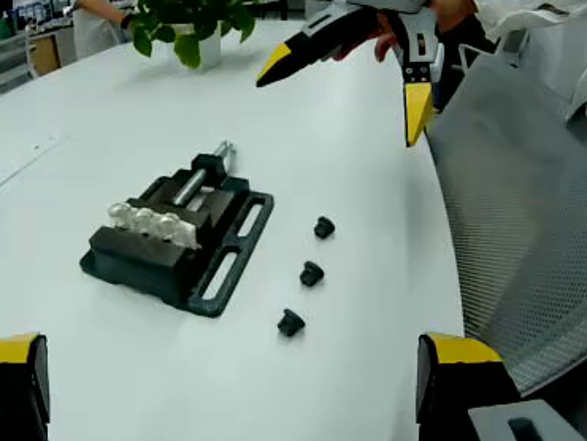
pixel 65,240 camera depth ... 10.9 inches
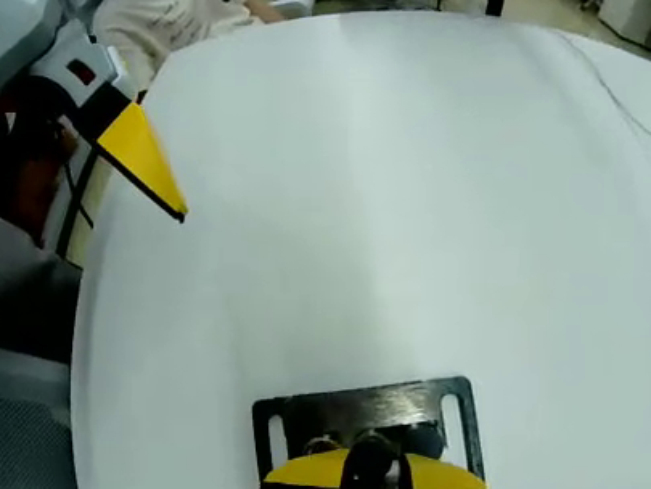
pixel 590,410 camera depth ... 6.4 inches
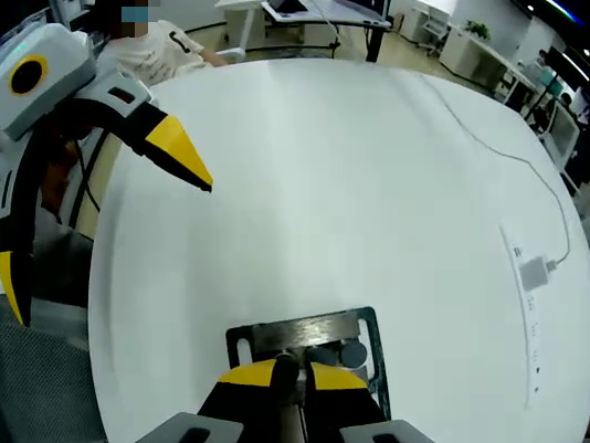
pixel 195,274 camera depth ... 8.4 inches
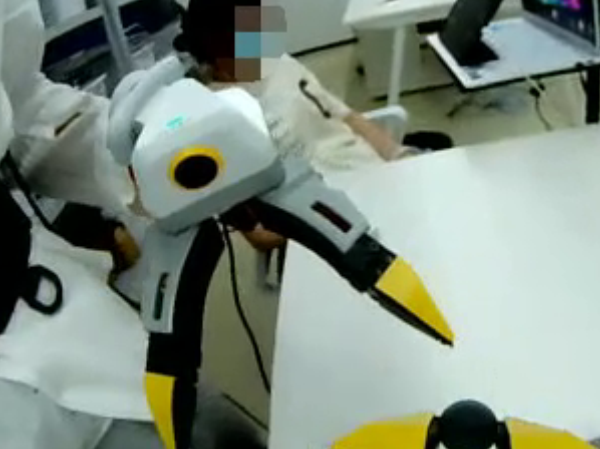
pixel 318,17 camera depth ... 160.3 inches
